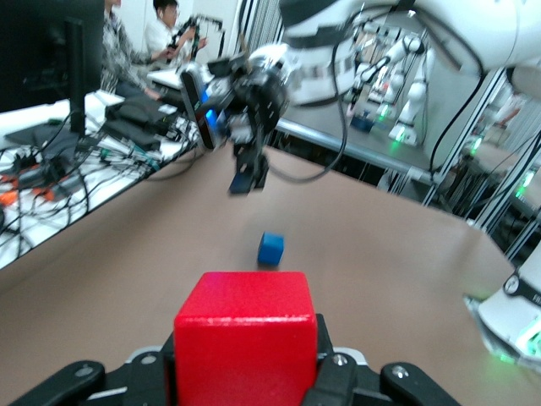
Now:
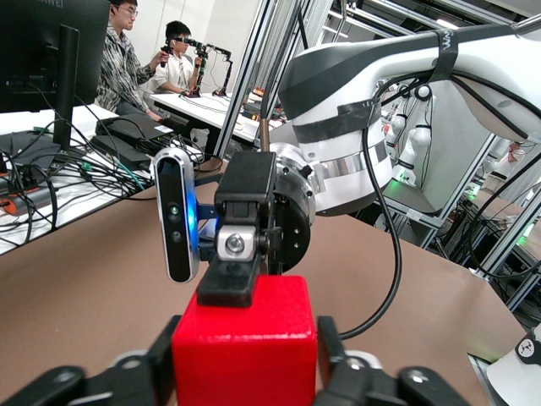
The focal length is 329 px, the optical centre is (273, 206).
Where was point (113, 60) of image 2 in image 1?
[106, 41]
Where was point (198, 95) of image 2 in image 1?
hidden
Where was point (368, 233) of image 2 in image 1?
[371, 194]
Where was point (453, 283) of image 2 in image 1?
[451, 235]
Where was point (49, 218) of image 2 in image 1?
[83, 202]
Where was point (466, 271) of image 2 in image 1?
[463, 223]
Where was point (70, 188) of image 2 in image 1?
[94, 174]
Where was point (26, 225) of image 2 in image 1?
[65, 210]
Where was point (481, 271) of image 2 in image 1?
[479, 222]
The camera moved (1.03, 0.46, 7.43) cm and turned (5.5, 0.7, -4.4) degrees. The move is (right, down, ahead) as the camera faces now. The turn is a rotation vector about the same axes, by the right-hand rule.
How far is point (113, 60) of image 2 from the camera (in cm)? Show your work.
Same point in image 1: (106, 41)
Lens distortion: small
With the camera's turn undone = (106, 41) rotated by (-5.5, -0.7, 4.4) degrees = (120, 66)
Parallax in x = 120 - 113 = 7 px, too small to triangulate
Depth by eye ~ 219.6 cm
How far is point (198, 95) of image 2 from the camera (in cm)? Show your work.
Same point in image 1: hidden, so can't triangulate
Depth by eye ~ 254.7 cm
